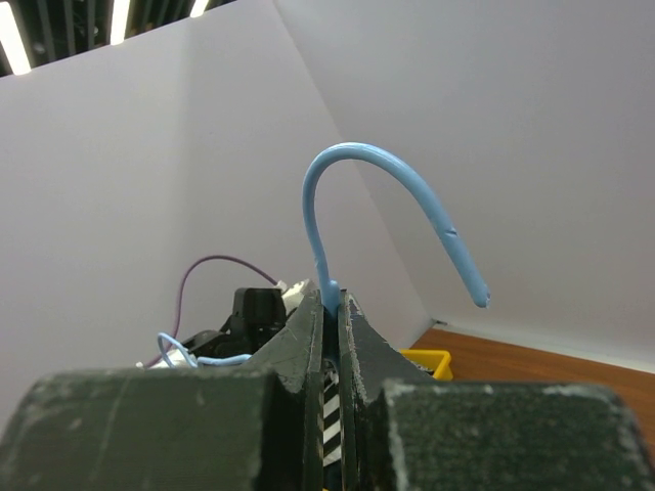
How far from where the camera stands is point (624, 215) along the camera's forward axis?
59.8 cm

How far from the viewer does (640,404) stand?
62.6 centimetres

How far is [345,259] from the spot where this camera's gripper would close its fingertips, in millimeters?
848

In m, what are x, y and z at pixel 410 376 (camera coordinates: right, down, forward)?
(0.006, 0.010, 0.034)

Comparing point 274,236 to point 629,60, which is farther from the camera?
point 274,236

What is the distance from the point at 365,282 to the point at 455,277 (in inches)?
8.72

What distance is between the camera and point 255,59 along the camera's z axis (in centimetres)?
88.0

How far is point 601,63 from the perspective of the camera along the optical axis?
51.8cm

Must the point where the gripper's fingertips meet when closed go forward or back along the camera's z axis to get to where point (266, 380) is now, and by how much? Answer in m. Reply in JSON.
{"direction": "back", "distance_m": 0.111}

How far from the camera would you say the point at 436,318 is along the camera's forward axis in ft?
3.670

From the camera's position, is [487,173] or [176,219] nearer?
[487,173]

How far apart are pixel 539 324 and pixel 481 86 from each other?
504 mm

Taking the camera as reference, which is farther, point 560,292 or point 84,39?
point 84,39

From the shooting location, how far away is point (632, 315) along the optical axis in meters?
0.676

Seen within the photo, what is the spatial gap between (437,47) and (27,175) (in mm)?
729

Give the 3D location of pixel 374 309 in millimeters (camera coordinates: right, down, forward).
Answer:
(99, 149, 1043)

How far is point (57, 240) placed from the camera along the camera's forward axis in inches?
27.41

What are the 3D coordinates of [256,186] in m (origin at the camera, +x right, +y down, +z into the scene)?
(-0.173, -0.142, 0.881)

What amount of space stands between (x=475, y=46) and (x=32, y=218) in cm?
78.5

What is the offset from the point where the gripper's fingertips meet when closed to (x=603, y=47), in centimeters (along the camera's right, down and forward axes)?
(34.3, -27.8, 35.8)

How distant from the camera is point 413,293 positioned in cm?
111.7

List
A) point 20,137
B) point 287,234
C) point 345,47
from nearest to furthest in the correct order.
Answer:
point 20,137, point 345,47, point 287,234

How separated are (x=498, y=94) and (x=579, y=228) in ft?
0.848

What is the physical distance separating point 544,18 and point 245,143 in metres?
0.588

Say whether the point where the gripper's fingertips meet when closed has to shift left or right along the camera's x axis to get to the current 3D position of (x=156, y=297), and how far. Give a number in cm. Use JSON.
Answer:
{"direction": "left", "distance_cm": 34.6}

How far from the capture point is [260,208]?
2.906ft

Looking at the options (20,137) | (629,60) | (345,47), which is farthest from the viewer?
(345,47)
